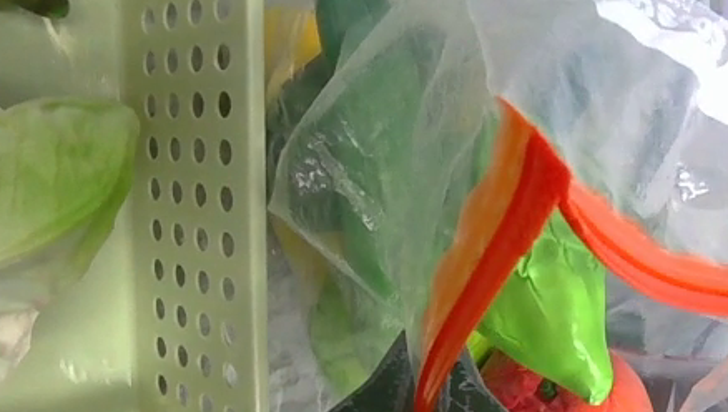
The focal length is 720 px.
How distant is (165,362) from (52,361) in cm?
3.9

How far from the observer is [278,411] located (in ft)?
1.132

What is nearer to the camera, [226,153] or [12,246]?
[12,246]

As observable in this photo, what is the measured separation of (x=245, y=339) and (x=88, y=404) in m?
0.087

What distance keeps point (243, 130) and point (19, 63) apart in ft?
0.288

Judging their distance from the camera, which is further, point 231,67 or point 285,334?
point 285,334

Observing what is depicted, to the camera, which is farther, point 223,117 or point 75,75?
point 75,75

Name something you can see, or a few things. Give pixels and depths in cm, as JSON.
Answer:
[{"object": "tray wall", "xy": [185, 185], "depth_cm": 25.7}]

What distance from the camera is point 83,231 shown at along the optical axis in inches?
8.00

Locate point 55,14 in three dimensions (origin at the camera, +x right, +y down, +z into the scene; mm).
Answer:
(-97, -61, 248)

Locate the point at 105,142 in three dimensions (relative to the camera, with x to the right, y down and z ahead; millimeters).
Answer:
(-72, -18, 217)

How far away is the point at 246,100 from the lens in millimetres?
228

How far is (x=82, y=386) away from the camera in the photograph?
282 millimetres

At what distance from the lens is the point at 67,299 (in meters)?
0.276

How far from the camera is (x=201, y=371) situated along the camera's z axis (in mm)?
259

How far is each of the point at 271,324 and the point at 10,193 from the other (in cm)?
17.1

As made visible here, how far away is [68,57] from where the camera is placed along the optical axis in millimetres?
272

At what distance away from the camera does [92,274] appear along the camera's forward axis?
281 millimetres
